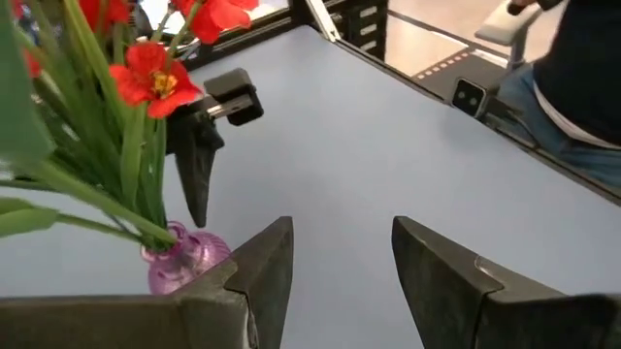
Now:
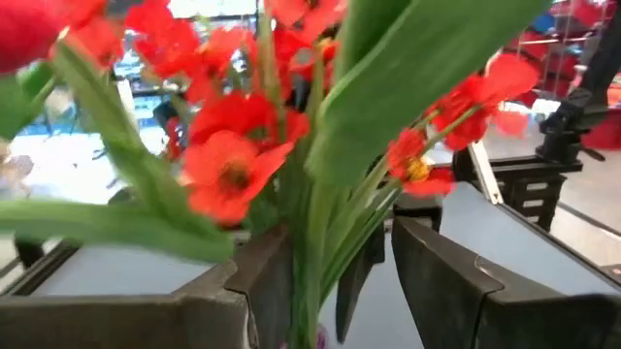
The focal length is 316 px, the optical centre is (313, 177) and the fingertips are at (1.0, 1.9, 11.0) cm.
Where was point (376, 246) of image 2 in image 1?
[208, 136]
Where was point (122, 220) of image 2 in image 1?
out of view
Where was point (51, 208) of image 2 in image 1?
out of view
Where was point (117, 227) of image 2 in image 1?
out of view
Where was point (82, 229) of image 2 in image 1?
out of view
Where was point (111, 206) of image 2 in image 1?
out of view
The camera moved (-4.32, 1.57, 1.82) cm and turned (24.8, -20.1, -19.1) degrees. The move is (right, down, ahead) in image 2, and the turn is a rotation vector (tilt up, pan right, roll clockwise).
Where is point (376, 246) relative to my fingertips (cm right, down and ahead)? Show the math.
Same point in image 1: (208, 136)
Lens distortion: small
Corrected for the turn = (208, 136) rotated by (-24.8, 20.1, 19.1) degrees = (317, 260)
Disparity in x = 317 - 376 = -59 px
Pixels from centre = 317 - 313 = 4 px
Depth = (focal length × move right - pixels from centre × move ahead) / disparity = (316 × (-4.32) - 4 × 1.82) / (-59) = (-1365.12 - 7.28) / (-59) = -1372.4 / (-59) = 23.3 cm
Right of the camera = (x - centre x) × depth / focal length = (376 - 313) × 23.3 / 316 = 4.6 cm
Down from the camera = (y - centre y) × depth / focal length = (246 - 177) × 23.3 / 316 = 5.1 cm
Offset = (right, down, depth) - fingertips = (4.6, 5.1, 23.3) - (1.0, 1.9, 11.0) = (3.6, 3.2, 12.3) cm
Between the fingers? no
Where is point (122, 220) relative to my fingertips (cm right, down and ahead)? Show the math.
Same point in image 1: out of view, so can't triangulate
Depth by eye ≈ 10.2 cm
Right of the camera = (x - centre x) × depth / focal length = (122 - 313) × 10.2 / 316 = -6.2 cm
Down from the camera = (y - centre y) × depth / focal length = (220 - 177) × 10.2 / 316 = 1.4 cm
Offset = (right, down, depth) - fingertips = (-6.2, 1.4, 10.2) - (1.0, 1.9, 11.0) = (-7.2, -0.5, -0.8) cm
Between the fingers? no
